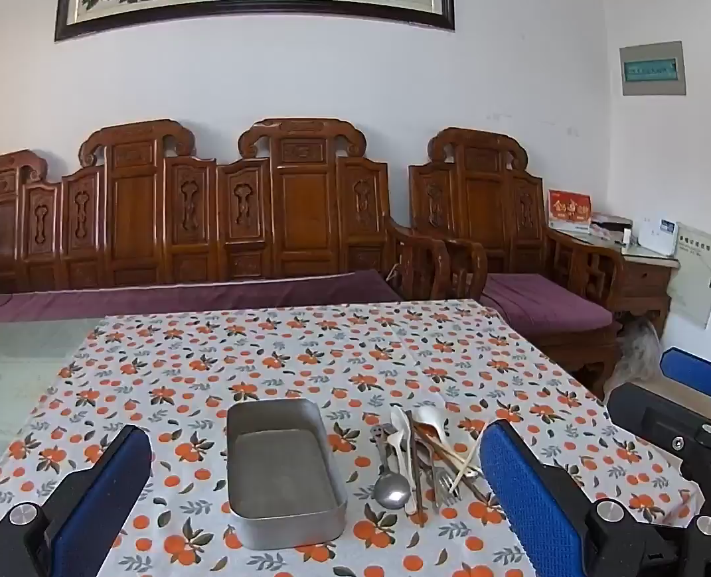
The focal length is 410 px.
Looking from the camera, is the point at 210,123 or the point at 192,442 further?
the point at 210,123

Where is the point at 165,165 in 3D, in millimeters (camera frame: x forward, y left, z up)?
(1482, 759, 513)

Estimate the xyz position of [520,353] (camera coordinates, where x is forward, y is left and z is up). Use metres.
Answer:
(0.817, -0.356, -0.135)

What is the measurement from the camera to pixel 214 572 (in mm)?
317

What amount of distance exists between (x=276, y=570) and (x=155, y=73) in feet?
5.834

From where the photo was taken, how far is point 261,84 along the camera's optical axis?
5.009 ft

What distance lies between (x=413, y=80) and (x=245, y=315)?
132.7cm

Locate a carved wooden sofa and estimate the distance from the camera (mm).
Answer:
[198, 231], 1538 mm

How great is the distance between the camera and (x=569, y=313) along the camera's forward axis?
1.315m

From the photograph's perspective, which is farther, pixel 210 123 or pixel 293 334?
pixel 210 123

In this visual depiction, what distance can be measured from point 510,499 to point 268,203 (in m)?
1.596

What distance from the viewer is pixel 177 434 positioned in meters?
0.517

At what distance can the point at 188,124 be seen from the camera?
1.507 metres

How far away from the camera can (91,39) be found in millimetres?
1269

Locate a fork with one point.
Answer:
(445, 485)

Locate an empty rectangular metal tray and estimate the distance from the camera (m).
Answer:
(284, 470), 0.472 m

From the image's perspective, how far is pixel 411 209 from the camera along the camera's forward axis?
175.3 cm

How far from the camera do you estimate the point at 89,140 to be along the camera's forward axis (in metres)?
1.371

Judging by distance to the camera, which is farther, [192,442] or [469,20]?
[469,20]

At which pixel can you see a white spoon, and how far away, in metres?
(433, 418), 0.572 metres

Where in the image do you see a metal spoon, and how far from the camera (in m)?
[394,488], 0.441 m

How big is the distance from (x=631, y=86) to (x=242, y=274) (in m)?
2.267
